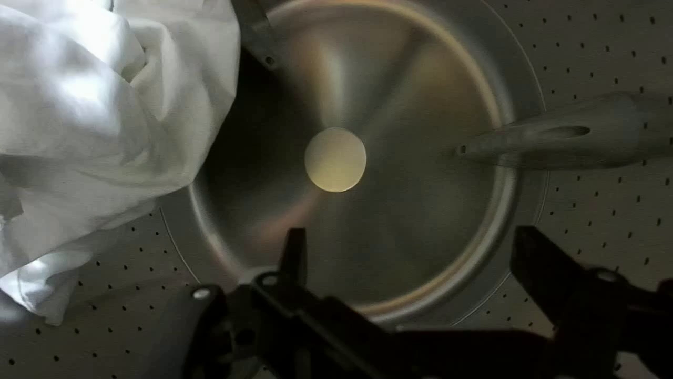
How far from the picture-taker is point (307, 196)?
0.505 metres

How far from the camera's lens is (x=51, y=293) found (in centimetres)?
33.5

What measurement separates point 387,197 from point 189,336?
1.302ft

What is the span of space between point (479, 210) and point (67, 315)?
0.424 meters

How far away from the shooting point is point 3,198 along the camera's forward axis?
0.726 ft

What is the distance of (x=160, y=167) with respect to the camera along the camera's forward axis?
0.296 meters

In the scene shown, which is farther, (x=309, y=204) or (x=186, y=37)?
(x=309, y=204)

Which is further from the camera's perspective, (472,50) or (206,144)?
(472,50)

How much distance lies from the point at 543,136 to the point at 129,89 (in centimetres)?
33.9

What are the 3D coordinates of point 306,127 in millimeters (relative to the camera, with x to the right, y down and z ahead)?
(-43, -82, 504)

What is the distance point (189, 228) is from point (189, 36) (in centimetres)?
28.1

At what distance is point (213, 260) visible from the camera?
1.687ft

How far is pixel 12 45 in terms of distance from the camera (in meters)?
0.201

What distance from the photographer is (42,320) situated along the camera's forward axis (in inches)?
13.17

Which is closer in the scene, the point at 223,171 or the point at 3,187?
the point at 3,187

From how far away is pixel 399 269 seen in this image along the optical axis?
17.91 inches

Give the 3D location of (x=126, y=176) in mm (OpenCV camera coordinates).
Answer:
(-158, -10, 287)
